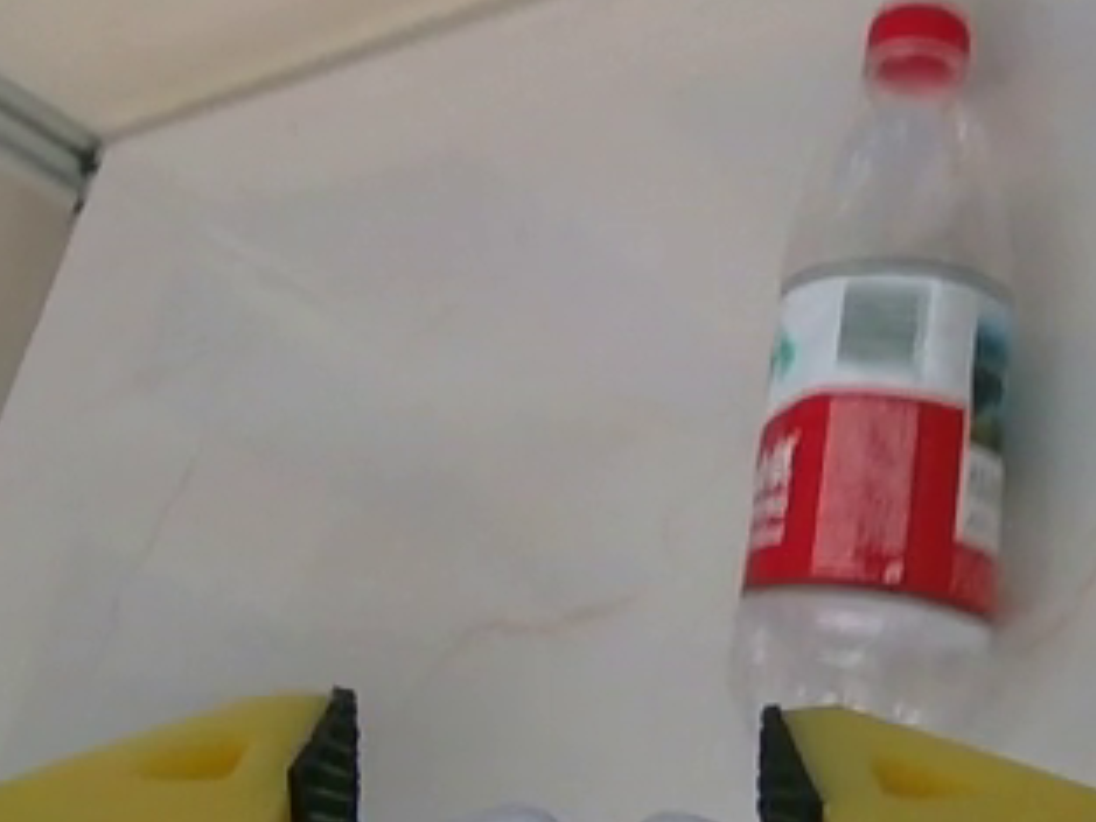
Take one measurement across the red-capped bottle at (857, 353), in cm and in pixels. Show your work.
Actual span: about 6.2 cm
Opposite edges: (774, 344), (1007, 372)
Span in the image = sqrt((1007 - 774)^2 + (372 - 344)^2) = 235 px
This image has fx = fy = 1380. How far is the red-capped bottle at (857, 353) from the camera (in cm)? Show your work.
Distance = focal length * actual span / span in the image = 1380 * 6.2 / 235 = 36.4 cm
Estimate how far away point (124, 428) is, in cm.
69.3
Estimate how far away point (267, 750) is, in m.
0.081
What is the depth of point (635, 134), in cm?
54.8
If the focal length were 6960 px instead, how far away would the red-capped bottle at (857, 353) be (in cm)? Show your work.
Distance = focal length * actual span / span in the image = 6960 * 6.2 / 235 = 183.6 cm
